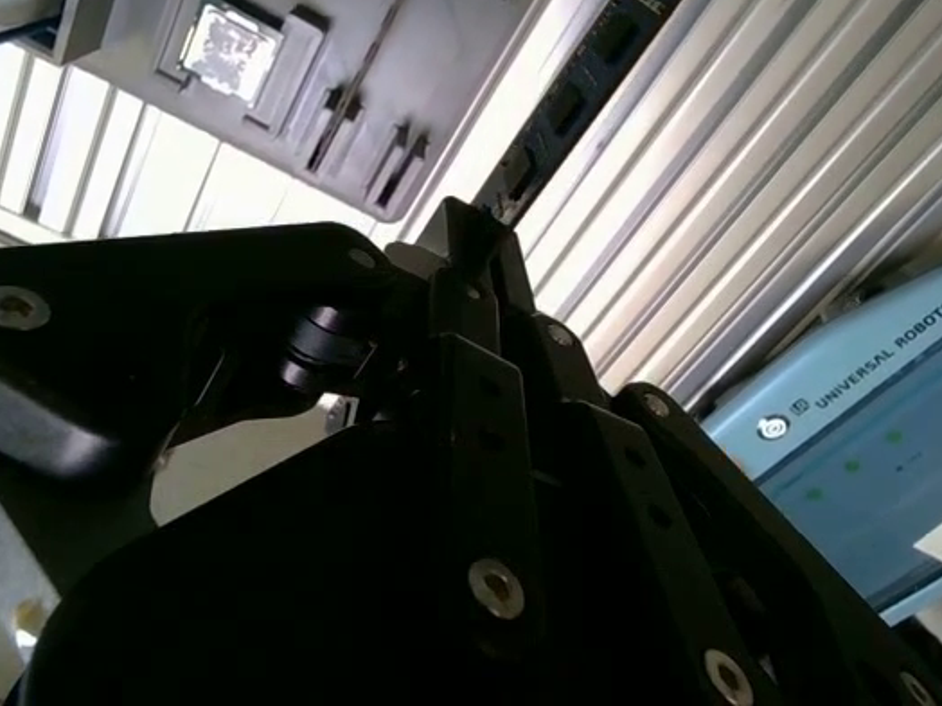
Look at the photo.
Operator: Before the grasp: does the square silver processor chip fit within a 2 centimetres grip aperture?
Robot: No.
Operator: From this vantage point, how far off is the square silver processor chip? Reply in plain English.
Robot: From the look of it, the square silver processor chip is 30.6 centimetres from the camera.
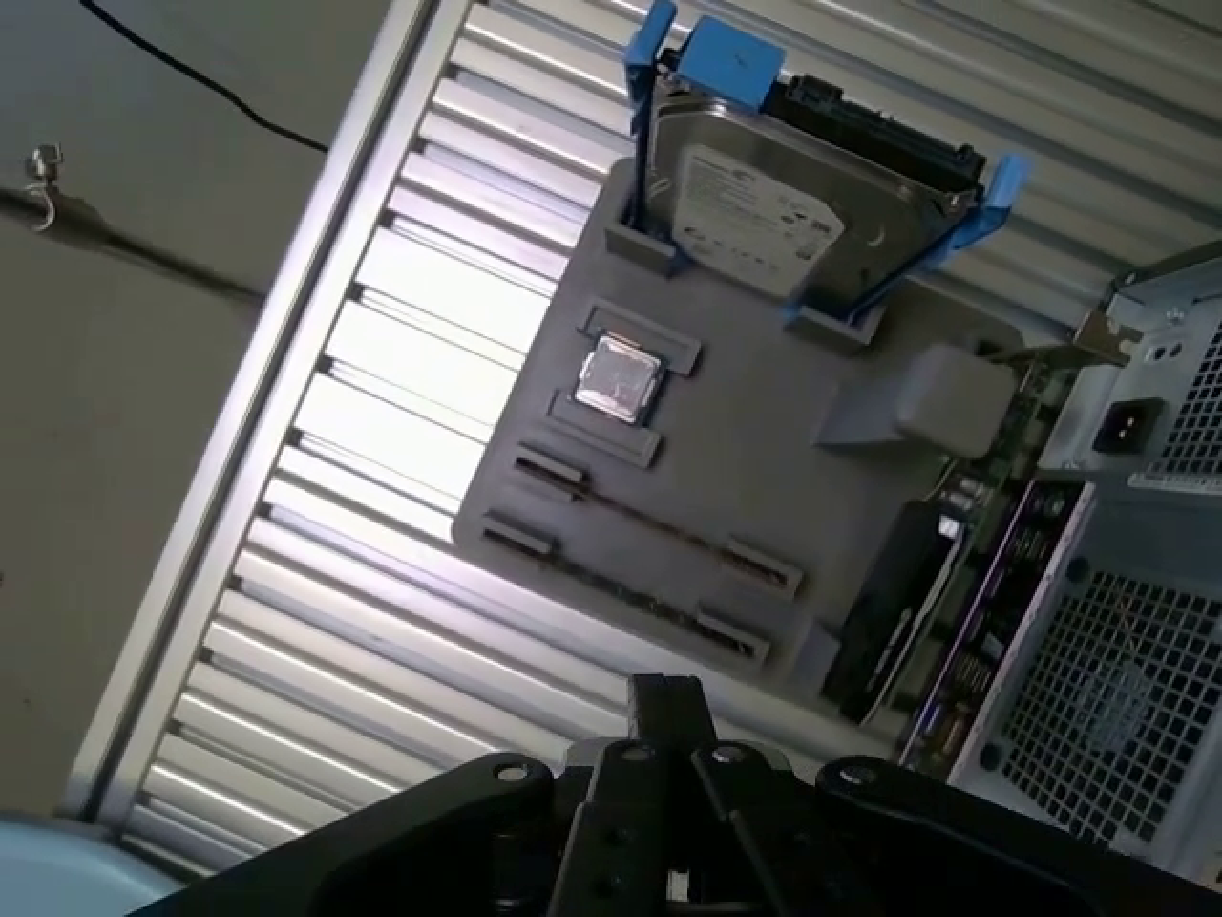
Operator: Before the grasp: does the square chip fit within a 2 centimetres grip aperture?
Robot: No.
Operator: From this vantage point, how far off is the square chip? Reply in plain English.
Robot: From the look of it, the square chip is 35.1 centimetres from the camera.
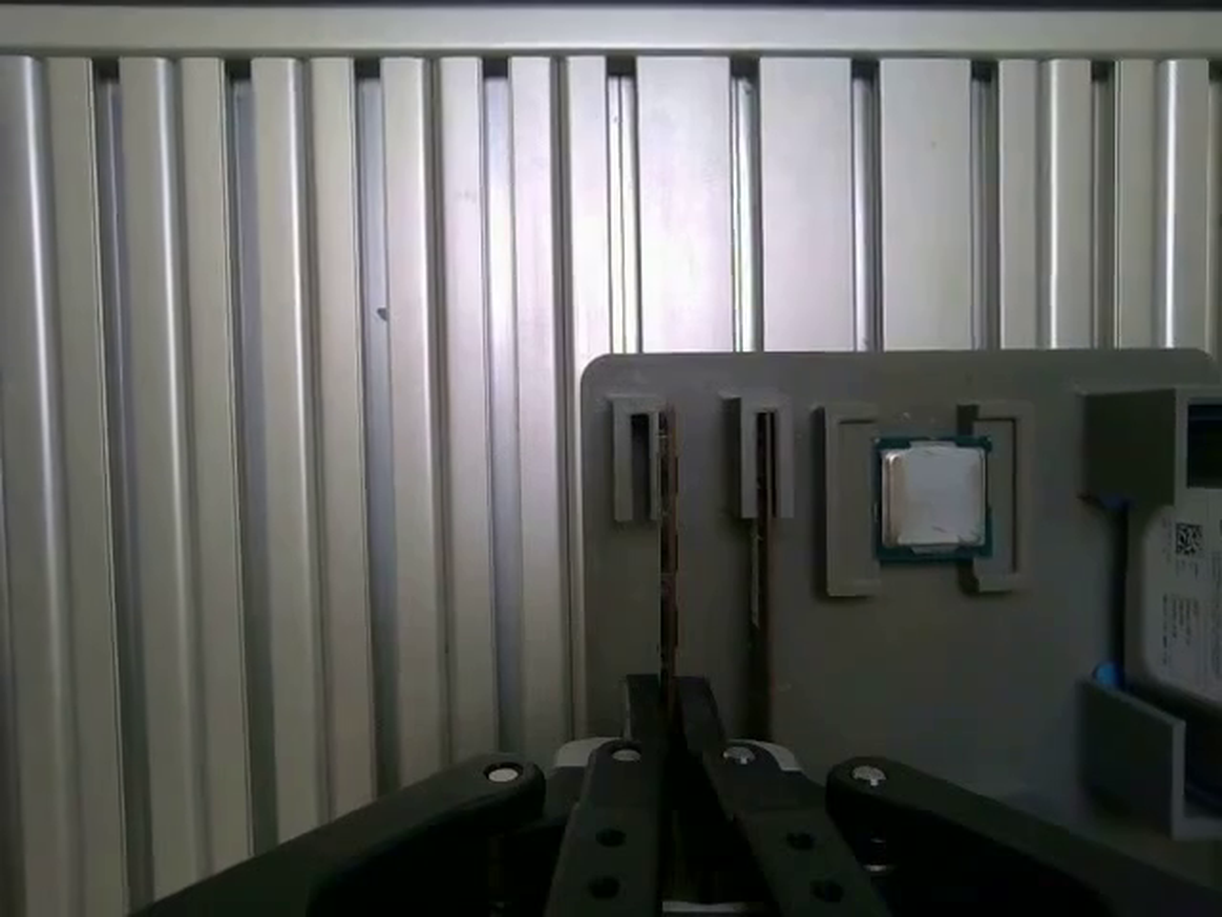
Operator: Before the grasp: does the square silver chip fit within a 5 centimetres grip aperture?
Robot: Yes.
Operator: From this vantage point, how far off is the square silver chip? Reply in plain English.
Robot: From the look of it, the square silver chip is 22.4 centimetres from the camera.
